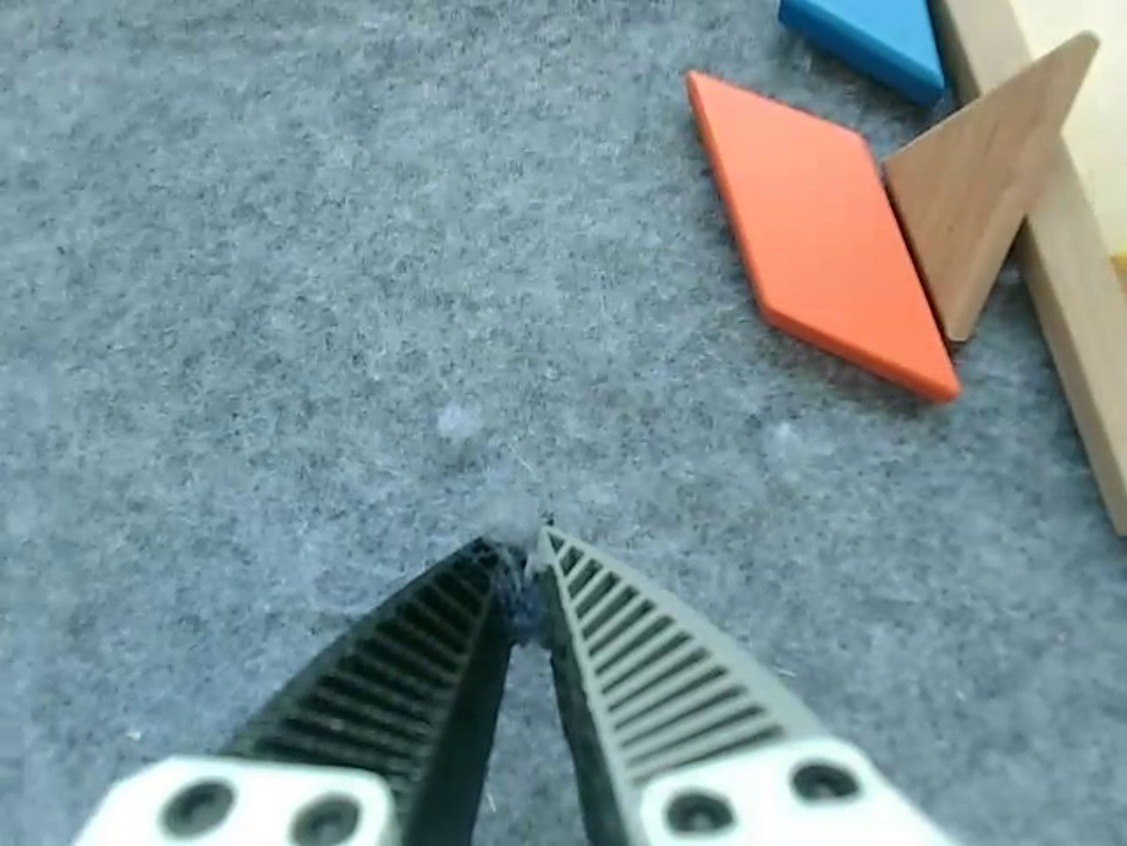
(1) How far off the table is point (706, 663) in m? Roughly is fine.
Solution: Point (706, 663) is 0.05m above the table.
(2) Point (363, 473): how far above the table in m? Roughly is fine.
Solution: Point (363, 473) is 0.00m above the table.
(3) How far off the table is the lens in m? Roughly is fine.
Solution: The camera is 0.15m above the table.
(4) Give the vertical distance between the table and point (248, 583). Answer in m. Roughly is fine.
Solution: Point (248, 583) is 0.00m above the table.
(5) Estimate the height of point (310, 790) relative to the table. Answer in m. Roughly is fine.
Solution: Point (310, 790) is 0.07m above the table.
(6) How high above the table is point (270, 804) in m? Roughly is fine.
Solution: Measured up from the table, point (270, 804) is at 0.08m.
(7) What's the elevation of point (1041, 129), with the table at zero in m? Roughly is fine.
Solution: Relative to the table, the height of point (1041, 129) is 0.02m.
